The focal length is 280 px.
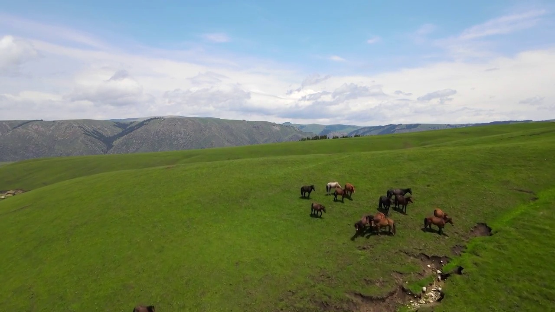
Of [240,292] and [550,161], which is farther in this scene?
[550,161]

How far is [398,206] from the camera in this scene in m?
32.8

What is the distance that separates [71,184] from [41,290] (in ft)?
127

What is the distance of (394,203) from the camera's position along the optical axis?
3275cm

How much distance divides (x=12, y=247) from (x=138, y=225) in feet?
55.1

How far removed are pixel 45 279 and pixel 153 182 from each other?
74.7 ft

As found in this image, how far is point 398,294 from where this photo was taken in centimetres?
2219

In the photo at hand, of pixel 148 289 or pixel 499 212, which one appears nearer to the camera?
pixel 148 289

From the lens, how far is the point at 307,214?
3388 cm

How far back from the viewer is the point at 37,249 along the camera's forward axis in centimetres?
3444

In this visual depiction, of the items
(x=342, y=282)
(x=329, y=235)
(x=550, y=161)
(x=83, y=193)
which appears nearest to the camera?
(x=342, y=282)

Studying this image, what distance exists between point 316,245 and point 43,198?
54903 millimetres

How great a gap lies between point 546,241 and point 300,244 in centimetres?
2207

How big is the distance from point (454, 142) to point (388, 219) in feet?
170

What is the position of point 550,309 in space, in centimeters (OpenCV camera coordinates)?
(1867, 1050, 1878)

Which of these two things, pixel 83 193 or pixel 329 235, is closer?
pixel 329 235

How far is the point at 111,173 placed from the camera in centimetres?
6475

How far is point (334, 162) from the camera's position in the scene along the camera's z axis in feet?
163

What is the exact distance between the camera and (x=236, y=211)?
36.3 metres

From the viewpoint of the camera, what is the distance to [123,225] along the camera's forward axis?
36438mm

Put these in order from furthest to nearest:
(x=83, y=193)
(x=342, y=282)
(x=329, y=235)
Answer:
(x=83, y=193) > (x=329, y=235) > (x=342, y=282)

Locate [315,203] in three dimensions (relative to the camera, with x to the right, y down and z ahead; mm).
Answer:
(4530, 5787, 33219)

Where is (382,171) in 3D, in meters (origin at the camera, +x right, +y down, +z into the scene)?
(16.46, 2.48, 43.06)
